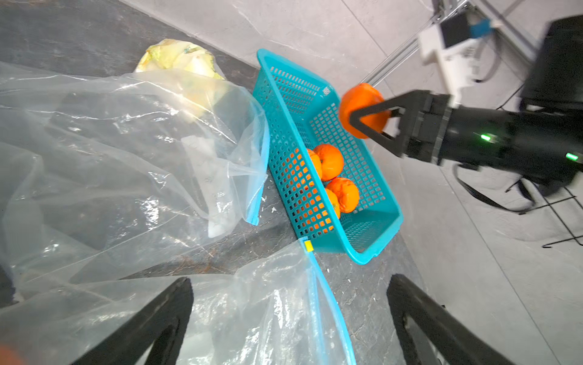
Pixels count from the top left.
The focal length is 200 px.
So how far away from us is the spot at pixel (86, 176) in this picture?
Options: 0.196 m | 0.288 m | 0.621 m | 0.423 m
0.196 m
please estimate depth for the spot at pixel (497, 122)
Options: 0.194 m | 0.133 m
0.194 m
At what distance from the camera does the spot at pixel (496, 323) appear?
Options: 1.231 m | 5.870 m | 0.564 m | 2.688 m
0.564 m
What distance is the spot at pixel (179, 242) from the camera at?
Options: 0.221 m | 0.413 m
0.221 m
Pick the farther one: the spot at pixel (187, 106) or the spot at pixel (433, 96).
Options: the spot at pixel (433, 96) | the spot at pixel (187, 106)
the spot at pixel (187, 106)
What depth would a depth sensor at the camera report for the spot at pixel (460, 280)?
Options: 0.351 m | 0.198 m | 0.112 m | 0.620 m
0.620 m
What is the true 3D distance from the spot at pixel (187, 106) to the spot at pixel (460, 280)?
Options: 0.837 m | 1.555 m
0.837 m
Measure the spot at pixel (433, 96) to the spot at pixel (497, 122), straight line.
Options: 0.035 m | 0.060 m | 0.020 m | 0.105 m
0.060 m
